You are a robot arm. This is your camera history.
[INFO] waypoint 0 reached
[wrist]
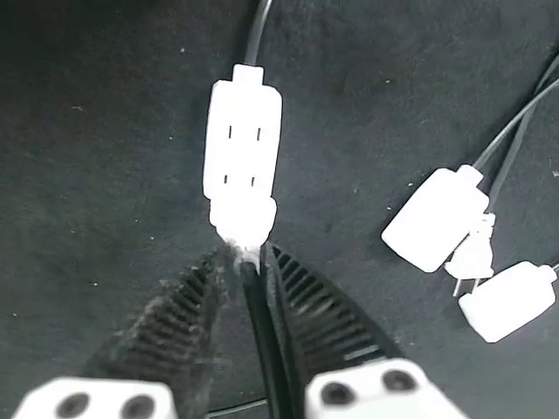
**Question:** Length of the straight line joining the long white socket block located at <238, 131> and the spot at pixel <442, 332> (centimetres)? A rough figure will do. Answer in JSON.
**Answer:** {"result_cm": 20}

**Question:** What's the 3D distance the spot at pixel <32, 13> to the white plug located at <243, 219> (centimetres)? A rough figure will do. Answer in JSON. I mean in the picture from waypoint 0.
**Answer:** {"result_cm": 11}

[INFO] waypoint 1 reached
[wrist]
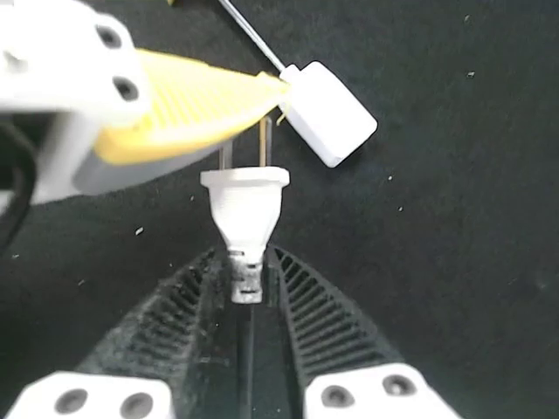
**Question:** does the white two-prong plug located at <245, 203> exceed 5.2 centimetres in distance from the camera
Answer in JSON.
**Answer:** {"result": true}

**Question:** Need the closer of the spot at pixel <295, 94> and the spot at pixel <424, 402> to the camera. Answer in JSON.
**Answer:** {"result": "spot at pixel <424, 402>"}

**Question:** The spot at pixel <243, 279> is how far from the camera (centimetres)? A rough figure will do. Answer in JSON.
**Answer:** {"result_cm": 12}

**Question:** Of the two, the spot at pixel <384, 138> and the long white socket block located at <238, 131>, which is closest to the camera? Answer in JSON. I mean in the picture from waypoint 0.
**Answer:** {"result": "long white socket block located at <238, 131>"}

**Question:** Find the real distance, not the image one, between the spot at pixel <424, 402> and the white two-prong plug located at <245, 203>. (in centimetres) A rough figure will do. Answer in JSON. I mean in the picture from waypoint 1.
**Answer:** {"result_cm": 7}

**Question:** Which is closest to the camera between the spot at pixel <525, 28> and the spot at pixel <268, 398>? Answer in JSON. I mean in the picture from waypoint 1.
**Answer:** {"result": "spot at pixel <268, 398>"}

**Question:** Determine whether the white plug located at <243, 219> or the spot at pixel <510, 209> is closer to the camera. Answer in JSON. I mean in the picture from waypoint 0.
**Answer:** {"result": "white plug located at <243, 219>"}

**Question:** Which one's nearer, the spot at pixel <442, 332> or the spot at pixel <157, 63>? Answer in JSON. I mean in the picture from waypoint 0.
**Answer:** {"result": "spot at pixel <157, 63>"}

